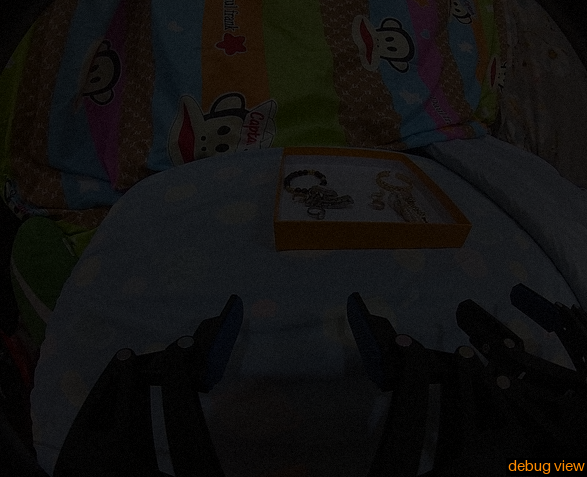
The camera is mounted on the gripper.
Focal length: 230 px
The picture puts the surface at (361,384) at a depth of 113 mm.
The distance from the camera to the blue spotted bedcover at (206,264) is 190 mm.
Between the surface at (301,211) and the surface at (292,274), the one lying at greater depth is the surface at (301,211).
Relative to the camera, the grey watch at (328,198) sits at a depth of 254 mm.
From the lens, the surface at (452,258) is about 189 mm away.
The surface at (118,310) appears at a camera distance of 146 mm.
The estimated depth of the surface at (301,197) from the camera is 274 mm.
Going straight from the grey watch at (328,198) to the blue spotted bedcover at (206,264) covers 151 mm.
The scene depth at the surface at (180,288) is 170 mm.
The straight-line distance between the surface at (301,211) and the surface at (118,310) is 214 mm.
